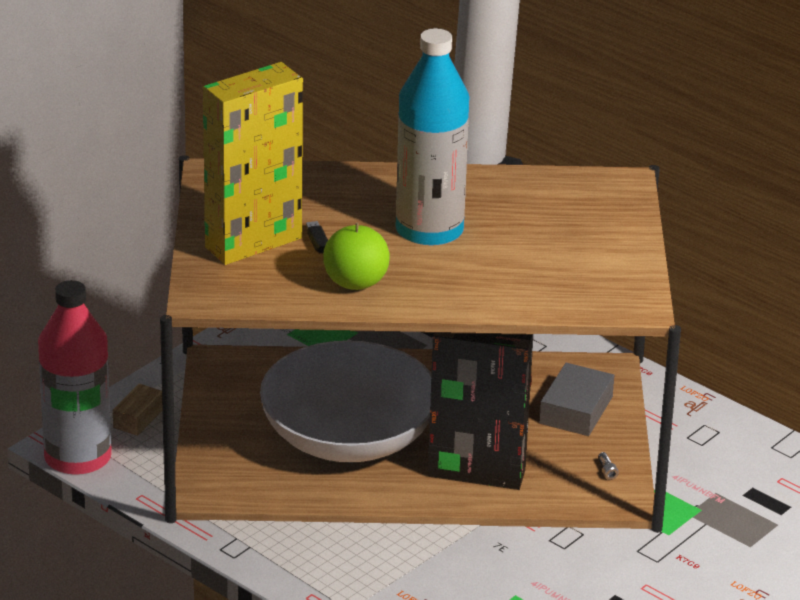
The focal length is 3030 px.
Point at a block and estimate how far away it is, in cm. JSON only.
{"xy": [577, 399], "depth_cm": 315.5}
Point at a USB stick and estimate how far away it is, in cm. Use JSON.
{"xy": [317, 236], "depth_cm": 300.4}
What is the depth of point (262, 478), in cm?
307.9
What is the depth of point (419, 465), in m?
3.104
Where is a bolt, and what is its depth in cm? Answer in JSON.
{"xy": [608, 466], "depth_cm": 308.5}
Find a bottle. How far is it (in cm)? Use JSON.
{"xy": [432, 146], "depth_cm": 295.0}
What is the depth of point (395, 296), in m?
2.938
